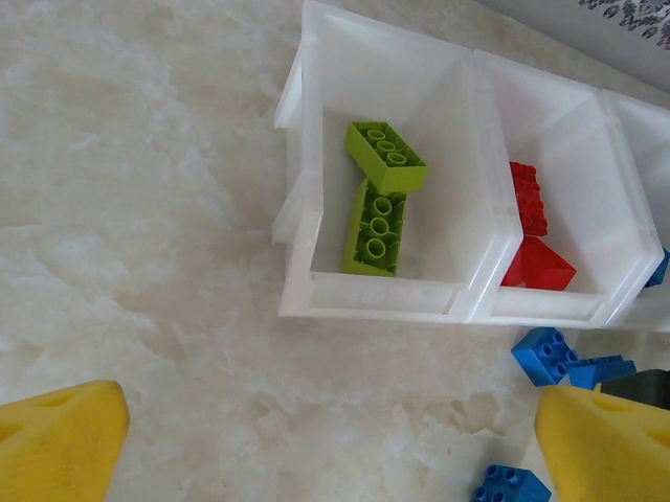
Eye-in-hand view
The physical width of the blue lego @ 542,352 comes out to 4 centimetres.
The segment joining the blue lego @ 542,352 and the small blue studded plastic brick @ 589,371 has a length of 3 centimetres.
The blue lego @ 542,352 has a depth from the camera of 28 centimetres.
